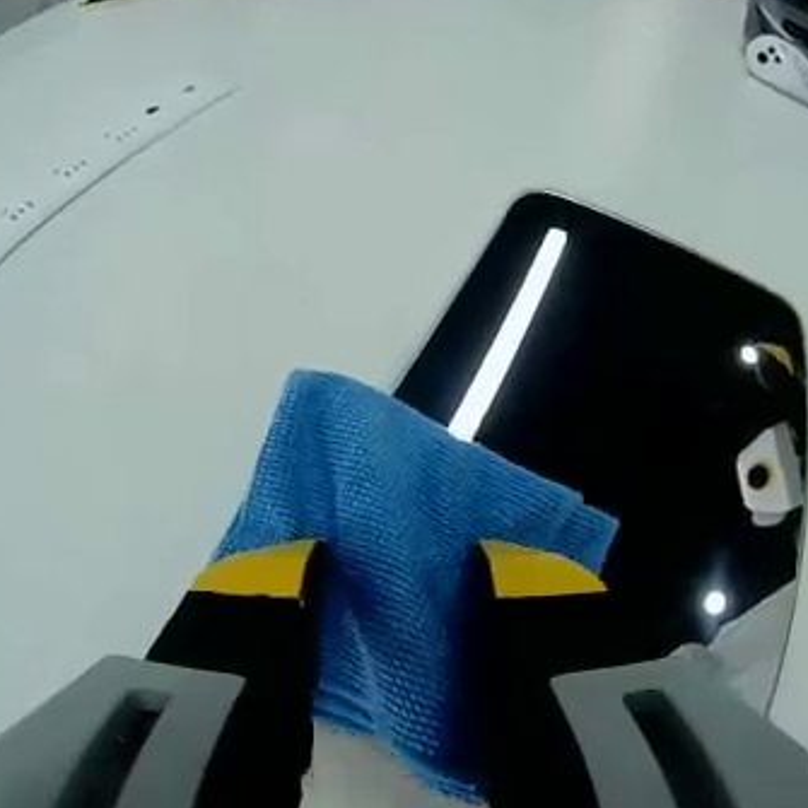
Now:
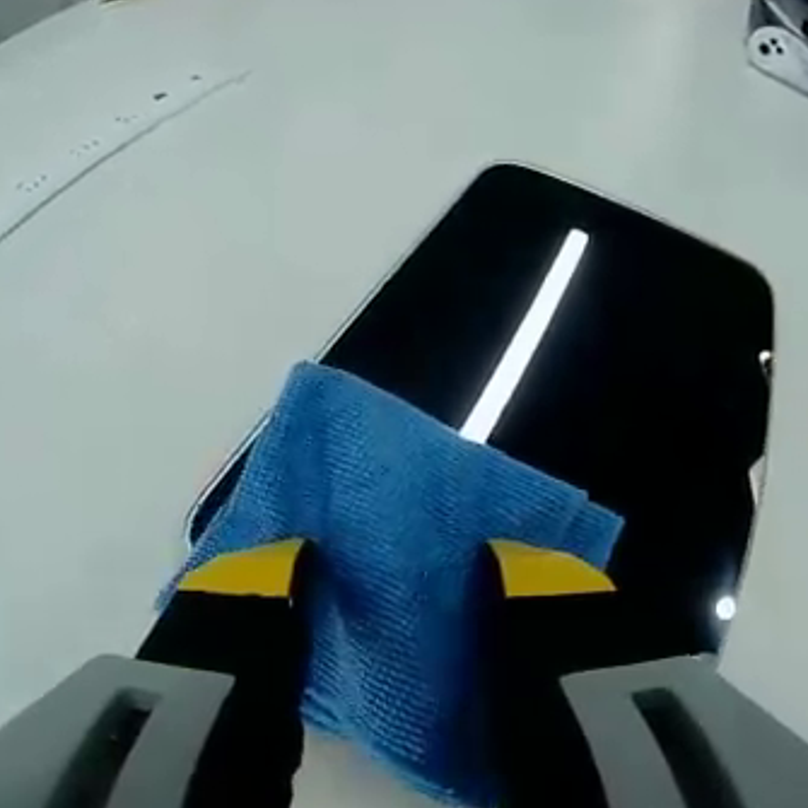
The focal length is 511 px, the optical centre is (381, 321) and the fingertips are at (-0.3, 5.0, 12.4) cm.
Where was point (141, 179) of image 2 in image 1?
[137, 207]
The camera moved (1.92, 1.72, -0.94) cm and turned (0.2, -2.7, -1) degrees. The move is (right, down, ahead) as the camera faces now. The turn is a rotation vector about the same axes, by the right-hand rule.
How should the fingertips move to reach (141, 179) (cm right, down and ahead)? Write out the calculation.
Match in image 1: (137, 207)
Lens distortion: too large to triangulate
Estimated depth: about 25.7 cm
Right of the camera: about -13.5 cm
Down from the camera: about -8.0 cm
From the fingertips = (right, down, depth) - fingertips = (-13.5, -8.0, 25.7) - (-0.3, 5.0, 12.4) = (-13.2, -13.0, 13.3) cm
Is that point where the fingertips would close? no
